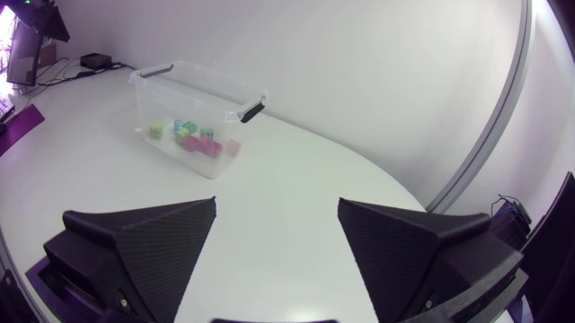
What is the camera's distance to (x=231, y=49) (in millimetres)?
685

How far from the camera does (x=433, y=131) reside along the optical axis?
657 millimetres

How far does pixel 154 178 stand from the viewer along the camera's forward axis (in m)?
0.363

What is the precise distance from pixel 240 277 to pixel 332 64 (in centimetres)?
66.5

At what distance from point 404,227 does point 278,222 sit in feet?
1.163

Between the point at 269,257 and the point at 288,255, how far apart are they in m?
0.037

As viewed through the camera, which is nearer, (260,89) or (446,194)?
(260,89)

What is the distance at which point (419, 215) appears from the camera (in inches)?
2.24

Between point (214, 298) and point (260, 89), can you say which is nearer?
point (214, 298)

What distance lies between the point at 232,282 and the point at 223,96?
0.401m

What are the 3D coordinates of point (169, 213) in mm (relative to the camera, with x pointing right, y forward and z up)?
(-38, 62, -22)

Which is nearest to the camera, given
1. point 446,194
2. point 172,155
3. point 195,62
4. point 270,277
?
point 270,277

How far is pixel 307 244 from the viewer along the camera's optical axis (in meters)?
0.361

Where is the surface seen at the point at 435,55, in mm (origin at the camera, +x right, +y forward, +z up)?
(559, 513, 345)

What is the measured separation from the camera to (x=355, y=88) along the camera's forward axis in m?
0.664

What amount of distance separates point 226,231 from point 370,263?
31.0 centimetres

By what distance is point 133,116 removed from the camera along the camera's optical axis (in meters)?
0.502

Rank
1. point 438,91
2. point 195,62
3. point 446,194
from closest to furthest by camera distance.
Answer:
point 446,194 → point 438,91 → point 195,62

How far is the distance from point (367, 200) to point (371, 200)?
0.052 ft

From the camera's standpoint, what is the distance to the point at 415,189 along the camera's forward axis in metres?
0.809

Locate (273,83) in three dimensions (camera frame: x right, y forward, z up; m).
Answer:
(-0.021, 0.723, 0.248)

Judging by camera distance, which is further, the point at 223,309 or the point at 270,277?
the point at 270,277

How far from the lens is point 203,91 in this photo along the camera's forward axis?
47.9cm
